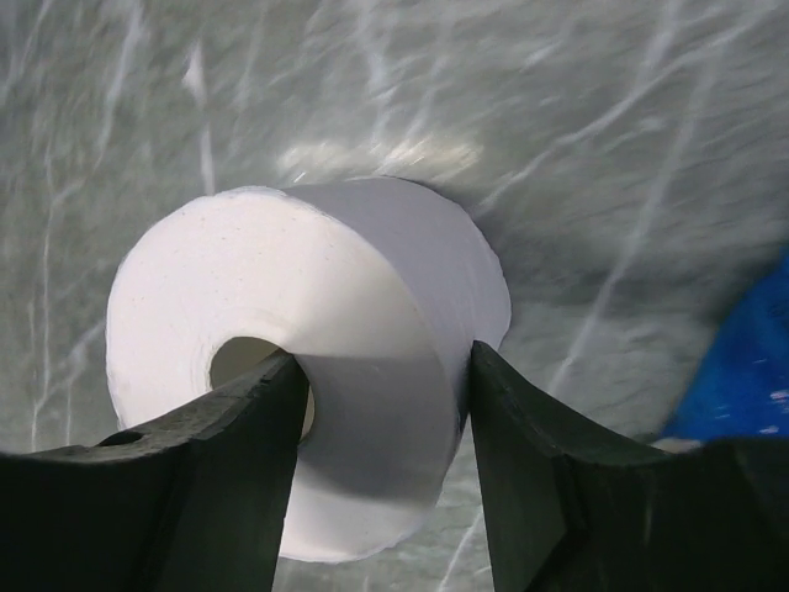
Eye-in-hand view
Q1. Depth from the camera, the blue snack bag at <737, 394> as reference: is the bare white paper towel roll farther or closer?
A1. closer

Q2. Is the bare white paper towel roll found to the left or right of the blue snack bag at <737, 394> in this wrist-cam image?
A2. left

Q3. Which direction on screen, down or up, brings the bare white paper towel roll to the blue snack bag at <737, 394>?
A3. down

